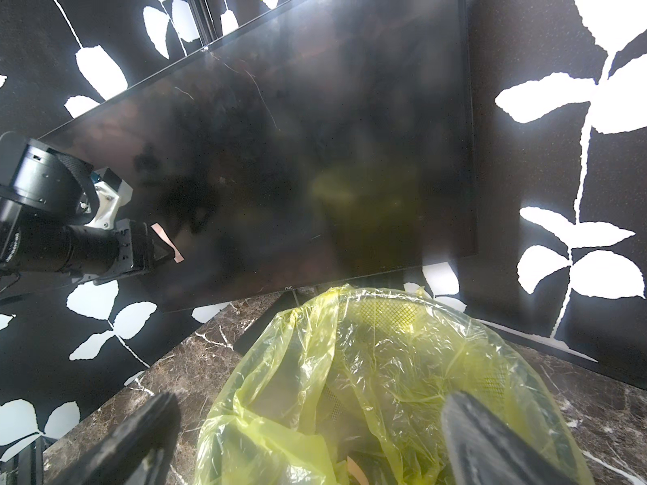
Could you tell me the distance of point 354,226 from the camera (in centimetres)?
41.3

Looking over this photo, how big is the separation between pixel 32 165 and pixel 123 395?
0.564m

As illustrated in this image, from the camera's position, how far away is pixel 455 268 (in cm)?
56.8

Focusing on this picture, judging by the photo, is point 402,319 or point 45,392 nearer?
point 402,319

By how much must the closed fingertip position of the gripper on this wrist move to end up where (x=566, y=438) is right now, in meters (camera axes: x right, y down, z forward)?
(0.143, 0.050, 0.066)

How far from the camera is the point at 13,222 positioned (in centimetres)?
22.9

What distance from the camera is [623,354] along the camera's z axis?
0.434 m

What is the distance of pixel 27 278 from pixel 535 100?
0.609m

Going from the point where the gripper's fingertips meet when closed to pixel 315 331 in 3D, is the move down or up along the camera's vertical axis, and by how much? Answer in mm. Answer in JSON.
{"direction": "down", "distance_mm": 33}

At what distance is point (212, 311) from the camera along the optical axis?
0.790 metres

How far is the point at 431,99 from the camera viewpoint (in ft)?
1.076

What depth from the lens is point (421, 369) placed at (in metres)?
0.280

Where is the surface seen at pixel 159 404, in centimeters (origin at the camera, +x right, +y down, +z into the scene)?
(-5.2, 4.8, 8.1)

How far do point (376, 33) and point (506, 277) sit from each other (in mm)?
434

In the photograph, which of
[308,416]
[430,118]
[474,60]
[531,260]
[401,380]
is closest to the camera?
[308,416]

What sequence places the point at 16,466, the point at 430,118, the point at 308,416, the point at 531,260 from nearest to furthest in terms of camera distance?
1. the point at 308,416
2. the point at 430,118
3. the point at 531,260
4. the point at 16,466

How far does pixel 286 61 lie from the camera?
0.324 m

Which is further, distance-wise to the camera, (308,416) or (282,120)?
(282,120)

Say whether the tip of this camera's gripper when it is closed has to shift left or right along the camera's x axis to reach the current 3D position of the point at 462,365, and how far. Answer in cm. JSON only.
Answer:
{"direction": "right", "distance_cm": 12.6}

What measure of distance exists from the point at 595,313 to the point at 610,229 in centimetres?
13.5

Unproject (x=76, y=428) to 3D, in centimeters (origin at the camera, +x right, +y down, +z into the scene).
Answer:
(-53.7, 37.6, 54.6)

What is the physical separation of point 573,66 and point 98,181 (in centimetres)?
59.6

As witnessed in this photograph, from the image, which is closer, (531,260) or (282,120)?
(282,120)

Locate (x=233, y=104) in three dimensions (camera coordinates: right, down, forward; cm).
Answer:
(-11.9, -16.6, 35.2)

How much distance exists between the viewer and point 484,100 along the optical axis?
1.328 feet

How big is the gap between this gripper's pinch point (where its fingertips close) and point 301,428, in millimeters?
205

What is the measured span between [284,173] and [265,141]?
1.87 inches
